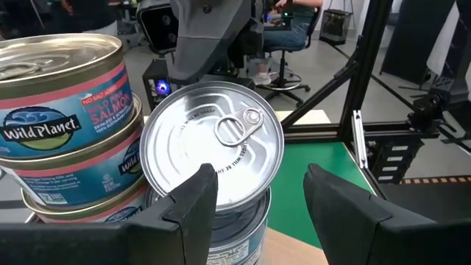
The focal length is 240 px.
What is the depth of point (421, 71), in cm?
267.8
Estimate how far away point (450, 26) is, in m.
2.242
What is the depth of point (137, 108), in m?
0.159
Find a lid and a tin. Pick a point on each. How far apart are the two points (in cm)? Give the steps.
Lid: at (213, 125), depth ~ 14.0 cm
Tin: at (66, 93), depth ~ 10.9 cm
Offset in the image plane ~ 6.7 cm
Depth offset = 14.0 - 10.9 = 3.1 cm
Total distance = sqrt(offset in the image plane**2 + depth offset**2) = sqrt(6.7**2 + 3.1**2) = 7.4 cm
